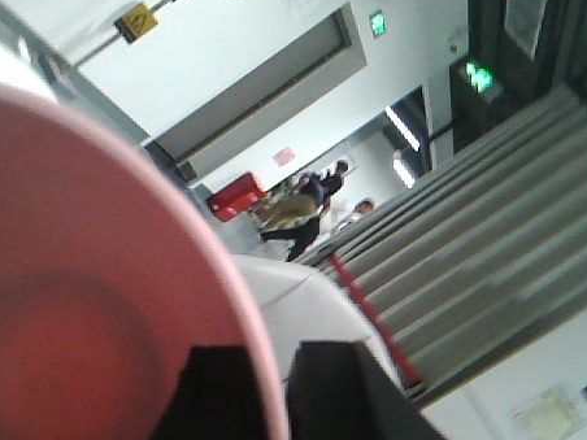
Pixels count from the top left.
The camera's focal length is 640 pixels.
Tell me the distance from the viewpoint to the surface at x=135, y=200. Give it in mm. Roughly is fine. Leave out the unit.
=> 130
Please identify which of the surface at x=316, y=414 and the surface at x=81, y=222 is nearest the camera.
=> surface at x=316, y=414
From this vantage point, how far off is the surface at x=30, y=432 (mm)? Roughly is fine. Leave out the unit.
=> 159
Please tell me the depth of the surface at x=392, y=390 as seen from the camera. Give it in mm. Roughly is fine. Leave out the unit.
=> 96
what is distance of the surface at x=1, y=383 to the camera
Give it in mm. Roughly is fine. Leave out the unit.
=> 161
How far apart are the surface at x=81, y=222 and the surface at x=316, y=414 in real space, point to point (mm)? Roughly is fine. Leave out the unit.
=> 77
How far back from the lens is the surface at x=165, y=301 (mm)? Roughly is fine. Leave out the unit.
=> 151
